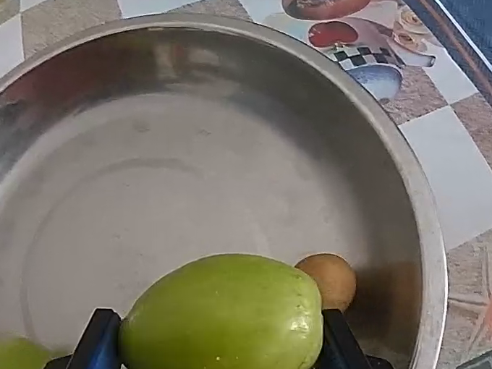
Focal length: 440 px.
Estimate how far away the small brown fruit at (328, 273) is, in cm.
15.9
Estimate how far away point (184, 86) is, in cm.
21.0
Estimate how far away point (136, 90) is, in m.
0.21
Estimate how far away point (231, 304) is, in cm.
9.4
